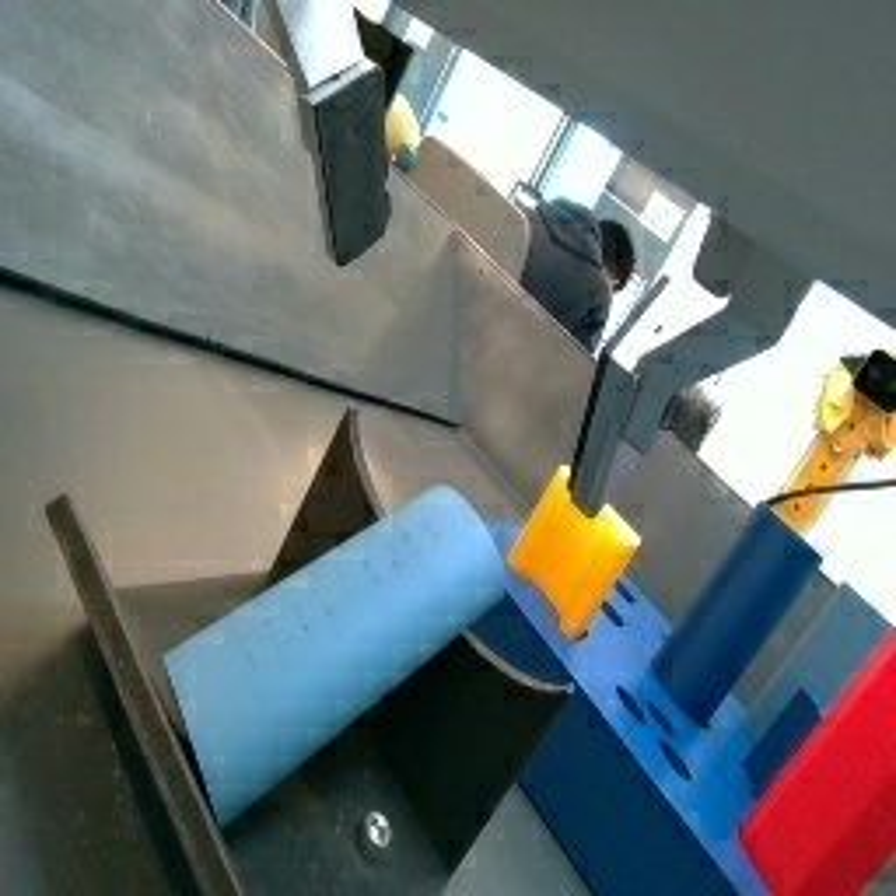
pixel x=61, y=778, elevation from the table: 0.0 cm
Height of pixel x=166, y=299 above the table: 1.6 cm
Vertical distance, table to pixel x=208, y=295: 2.3 cm
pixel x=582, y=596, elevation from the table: 6.6 cm
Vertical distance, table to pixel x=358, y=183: 13.2 cm
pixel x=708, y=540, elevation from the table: 9.9 cm
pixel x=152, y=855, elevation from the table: 0.0 cm
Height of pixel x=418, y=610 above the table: 6.7 cm
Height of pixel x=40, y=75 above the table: 6.8 cm
